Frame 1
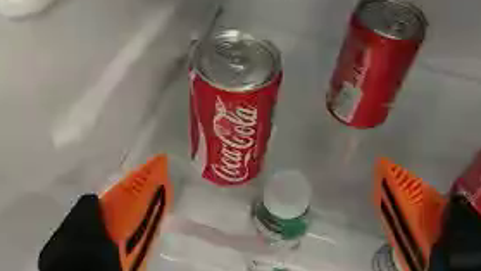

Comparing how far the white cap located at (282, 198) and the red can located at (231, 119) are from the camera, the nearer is the red can.
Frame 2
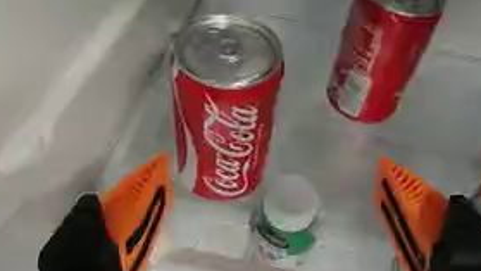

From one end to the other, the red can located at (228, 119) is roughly 0.111 metres.
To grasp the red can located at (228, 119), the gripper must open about 0.052 metres.
